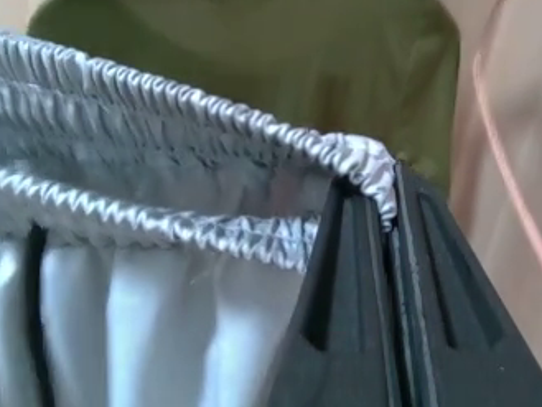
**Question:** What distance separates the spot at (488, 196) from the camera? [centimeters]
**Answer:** about 58.6cm

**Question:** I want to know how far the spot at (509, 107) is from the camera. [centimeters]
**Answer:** about 54.0cm

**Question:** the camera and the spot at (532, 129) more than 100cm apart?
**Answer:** no

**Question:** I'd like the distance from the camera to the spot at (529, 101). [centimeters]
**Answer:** about 52.6cm

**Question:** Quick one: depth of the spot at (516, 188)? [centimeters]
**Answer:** about 56.4cm

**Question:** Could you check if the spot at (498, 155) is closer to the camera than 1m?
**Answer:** yes

